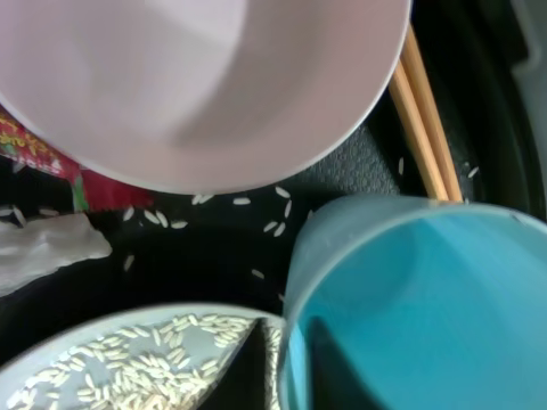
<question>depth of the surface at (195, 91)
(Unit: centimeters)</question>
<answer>14.5</answer>
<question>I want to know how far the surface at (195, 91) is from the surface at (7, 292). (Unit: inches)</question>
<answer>3.7</answer>
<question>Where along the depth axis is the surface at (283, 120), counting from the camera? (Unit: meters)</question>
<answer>0.136</answer>
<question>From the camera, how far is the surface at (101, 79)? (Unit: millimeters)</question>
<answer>138</answer>
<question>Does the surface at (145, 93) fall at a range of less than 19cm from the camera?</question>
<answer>yes</answer>
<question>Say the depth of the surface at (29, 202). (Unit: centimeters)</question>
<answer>13.9</answer>
